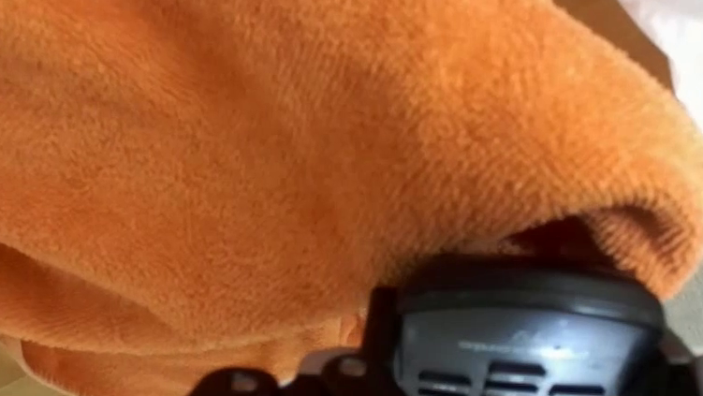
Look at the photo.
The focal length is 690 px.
Prompt: Please determine whether the spot at (x=459, y=151) is closer to the camera than the spot at (x=394, y=286).
[1] No
[2] Yes
Response: 2

Prompt: How far off is the spot at (x=56, y=235) from whoever took this picture?
[1] 112 mm
[2] 72 mm
[3] 176 mm
[4] 274 mm
Response: 3

Prompt: Find the distance between the spot at (x=572, y=384) and the camera.
[1] 87 mm
[2] 137 mm
Response: 2

